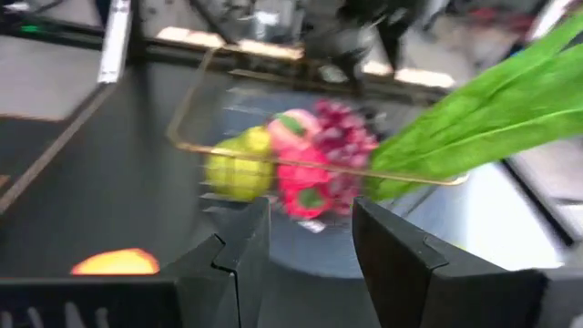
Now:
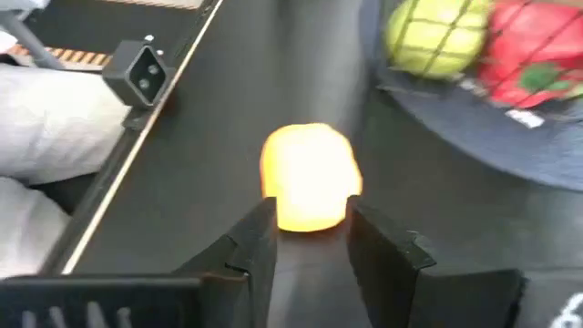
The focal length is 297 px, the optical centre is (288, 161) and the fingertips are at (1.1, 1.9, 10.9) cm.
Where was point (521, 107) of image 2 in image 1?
[307, 218]
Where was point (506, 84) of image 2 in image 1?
[292, 203]
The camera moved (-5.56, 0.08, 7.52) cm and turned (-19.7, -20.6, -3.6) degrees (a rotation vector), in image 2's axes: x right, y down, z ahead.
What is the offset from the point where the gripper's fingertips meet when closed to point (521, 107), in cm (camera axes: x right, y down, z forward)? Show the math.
In image 1: (307, 218)
Lens distortion: small
Without the rotation = (307, 218) rotated by (19.7, 20.6, 3.6) degrees = (422, 119)
Shift in x = 422 - 521 = -99 px
Pixels from centre = 422 - 288 = 134 px
Depth = (focal length * move right - pixels from centre * move ahead) / shift = (297 * (-5.56) - 134 * 7.52) / (-99) = (-1651.32 - 1007.68) / (-99) = -2659 / (-99) = 26.9 cm
Right of the camera ~ 21.5 cm
Down from the camera ~ -5.0 cm
Offset = (right, down, depth) - fingertips = (21.5, -5.0, 26.9) - (1.1, 1.9, 10.9) = (20.4, -6.9, 16.0) cm
Is that point where the fingertips would close? no
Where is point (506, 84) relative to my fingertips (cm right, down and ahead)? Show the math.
In image 1: (292, 203)
Lens distortion: small
Without the rotation = (292, 203) rotated by (19.7, 20.6, 3.6) degrees = (406, 102)
Shift in x = 406 - 506 = -100 px
Pixels from centre = 406 - 288 = 118 px
Depth = (focal length * move right - pixels from centre * move ahead) / shift = (297 * (-5.56) - 118 * 7.52) / (-100) = (-1651.32 - 887.36) / (-100) = -2538.68 / (-100) = 25.4 cm
Right of the camera ~ 18.9 cm
Down from the camera ~ -6.7 cm
Offset = (right, down, depth) - fingertips = (18.9, -6.7, 25.4) - (1.1, 1.9, 10.9) = (17.8, -8.6, 14.5) cm
Is that point where the fingertips would close? no
